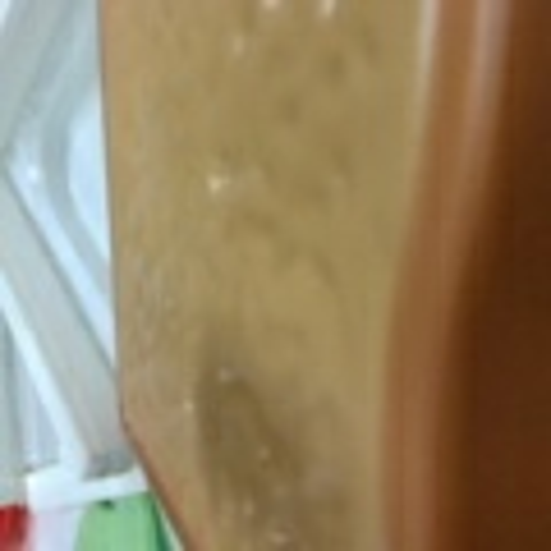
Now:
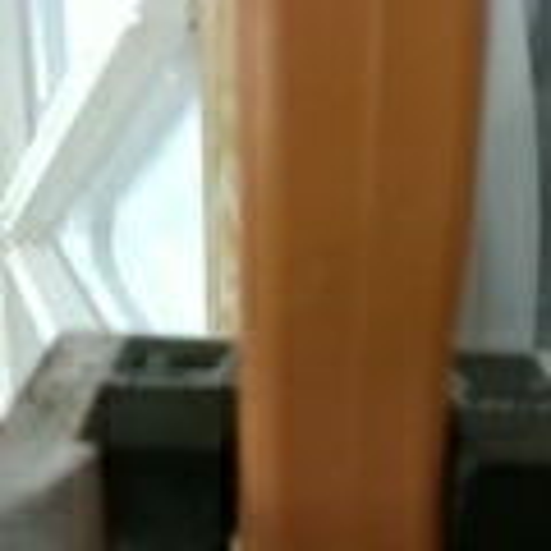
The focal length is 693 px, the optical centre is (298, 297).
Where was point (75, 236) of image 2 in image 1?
[26, 163]
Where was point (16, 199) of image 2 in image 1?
out of view
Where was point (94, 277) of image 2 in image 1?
[49, 210]
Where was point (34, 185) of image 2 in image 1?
out of view
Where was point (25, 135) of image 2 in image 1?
out of view
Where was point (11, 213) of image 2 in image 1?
out of view
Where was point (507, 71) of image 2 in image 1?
out of view
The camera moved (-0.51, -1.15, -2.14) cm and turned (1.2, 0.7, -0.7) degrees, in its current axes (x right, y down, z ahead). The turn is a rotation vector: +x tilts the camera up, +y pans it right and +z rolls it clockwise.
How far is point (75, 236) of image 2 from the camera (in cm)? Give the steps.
Match in image 1: (26, 163)
Lens distortion: small
Without the rotation = (26, 163) rotated by (-1.2, -0.7, 0.7) degrees = (19, 174)
Disparity in y = 174 − 236 = -62 px
Pixels from centre = 174 − 297 = -123 px
Depth = (focal length × move down − pixels from centre × move ahead) ÷ disparity = (693 × (-1.15) − (-123) × (-2.14)) ÷ (-62) = (-796.95 − 263.22) ÷ (-62) = -1060.17 ÷ (-62) = 17.1 cm
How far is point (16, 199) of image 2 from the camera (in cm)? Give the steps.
Match in image 1: out of view, so can't triangulate
Estimated depth ≈ 16.7 cm
